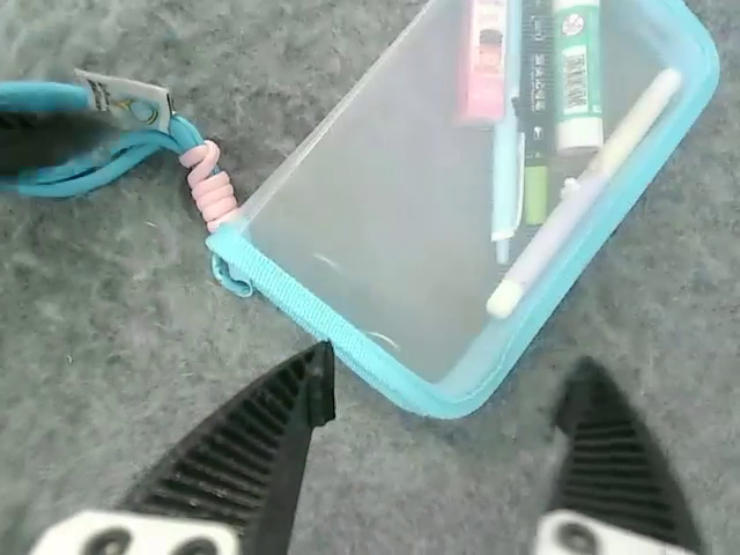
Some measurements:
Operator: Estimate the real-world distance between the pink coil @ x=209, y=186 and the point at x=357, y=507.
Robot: 149 mm
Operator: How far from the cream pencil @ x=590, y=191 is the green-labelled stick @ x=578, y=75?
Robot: 54 mm
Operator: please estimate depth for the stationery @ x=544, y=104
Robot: 238 mm
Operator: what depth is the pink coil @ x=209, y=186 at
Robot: 209 mm
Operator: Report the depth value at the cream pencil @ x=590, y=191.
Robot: 236 mm
